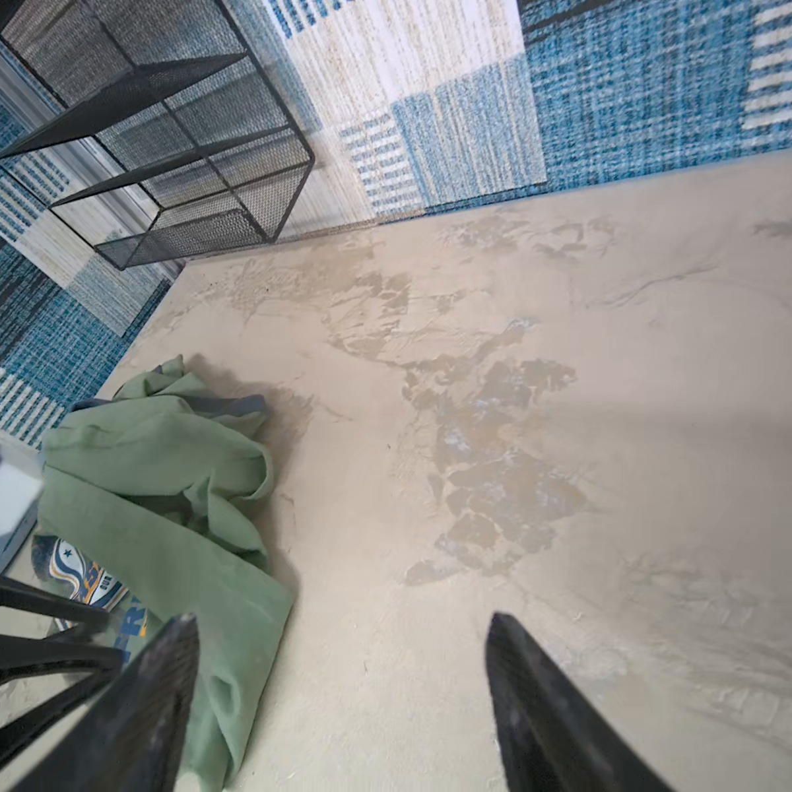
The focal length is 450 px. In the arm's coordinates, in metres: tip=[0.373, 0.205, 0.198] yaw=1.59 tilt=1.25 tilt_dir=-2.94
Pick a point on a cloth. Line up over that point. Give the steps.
Cloth: pixel (157, 476)
Going straight down, the gripper lands at: (522, 742)
Gap right in the picture ≈ -0.220 m
Gap up in the picture ≈ 0.164 m
Picture right, in the arm's axes = (cos(yaw), sin(yaw)) = (cos(1.59), sin(1.59)) = (-0.019, 1.000)
Picture up, in the arm's axes = (-sin(yaw), cos(yaw)) = (-1.000, -0.019)
Move = gap right × picture right + gap up × picture up = -0.220 × (-0.019, 1.000) + 0.164 × (-1.000, -0.019) = (-0.160, -0.223) m
New position = tip + move = (0.373, 0.205) + (-0.160, -0.223) = (0.213, -0.018) m
Distance to move = √((-0.160)² + (-0.223)²) = 0.274 m
Lined up to begin with (within 0.02 m)? 0.274 ≥ 0.02, so no
